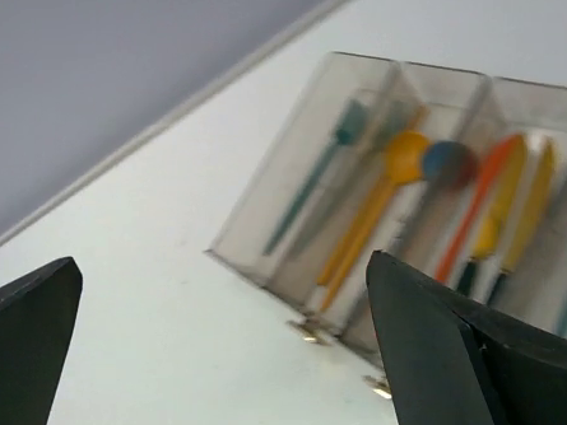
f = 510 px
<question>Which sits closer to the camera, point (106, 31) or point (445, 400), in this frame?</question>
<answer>Point (445, 400).</answer>
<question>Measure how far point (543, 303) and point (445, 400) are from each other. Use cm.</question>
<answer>29.3 centimeters.</answer>
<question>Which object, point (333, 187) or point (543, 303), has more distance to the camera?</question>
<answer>Point (333, 187).</answer>
